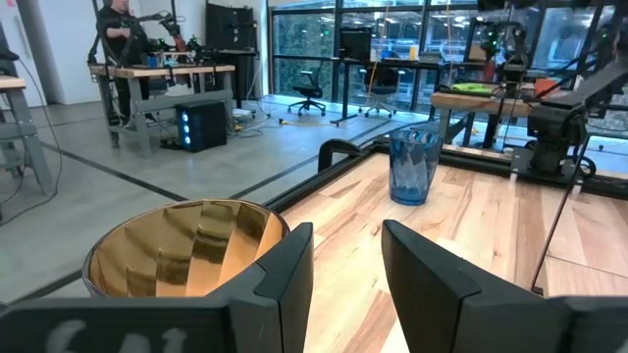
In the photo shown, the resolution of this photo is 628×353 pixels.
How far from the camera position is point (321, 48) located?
5.31m

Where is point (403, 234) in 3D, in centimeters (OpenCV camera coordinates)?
(2.5, 1.6, 9.2)

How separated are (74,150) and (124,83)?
2.951 ft

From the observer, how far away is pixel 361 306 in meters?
0.33

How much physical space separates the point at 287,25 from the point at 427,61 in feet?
9.33

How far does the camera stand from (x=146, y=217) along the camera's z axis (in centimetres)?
17.2

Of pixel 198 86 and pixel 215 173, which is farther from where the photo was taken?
pixel 198 86

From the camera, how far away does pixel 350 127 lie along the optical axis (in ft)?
14.87

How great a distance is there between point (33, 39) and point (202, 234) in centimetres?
606.4

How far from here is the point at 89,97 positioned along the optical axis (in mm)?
4942

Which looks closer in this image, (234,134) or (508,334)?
(508,334)

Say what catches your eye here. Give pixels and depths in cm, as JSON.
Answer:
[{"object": "person", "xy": [119, 24], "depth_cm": 304.7}]

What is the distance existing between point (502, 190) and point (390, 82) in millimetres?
4286

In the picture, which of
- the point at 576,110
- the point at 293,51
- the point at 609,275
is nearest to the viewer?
the point at 609,275

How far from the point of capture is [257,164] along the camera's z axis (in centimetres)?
313.9

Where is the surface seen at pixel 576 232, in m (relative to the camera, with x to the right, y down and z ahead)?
(0.392, 0.081, 0.474)

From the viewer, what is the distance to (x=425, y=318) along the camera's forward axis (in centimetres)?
7.3

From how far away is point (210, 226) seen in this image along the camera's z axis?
0.624ft
